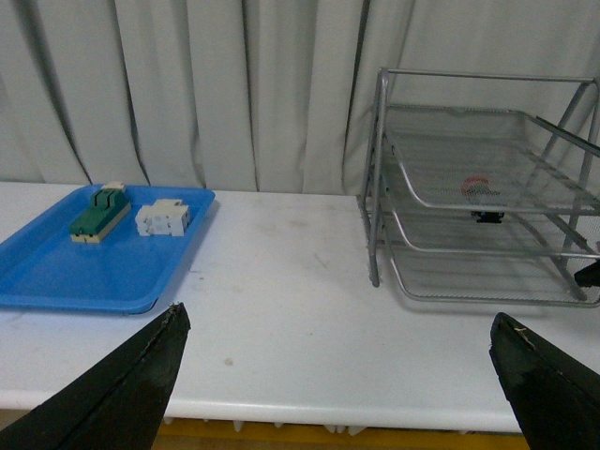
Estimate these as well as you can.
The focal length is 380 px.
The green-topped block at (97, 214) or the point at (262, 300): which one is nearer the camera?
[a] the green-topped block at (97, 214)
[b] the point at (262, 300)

b

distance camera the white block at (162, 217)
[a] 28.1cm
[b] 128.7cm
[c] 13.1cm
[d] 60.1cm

d

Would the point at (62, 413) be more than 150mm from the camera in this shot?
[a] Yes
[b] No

b

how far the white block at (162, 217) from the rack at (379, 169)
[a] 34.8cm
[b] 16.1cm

a

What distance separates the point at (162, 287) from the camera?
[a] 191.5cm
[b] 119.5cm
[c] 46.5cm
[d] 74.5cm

c

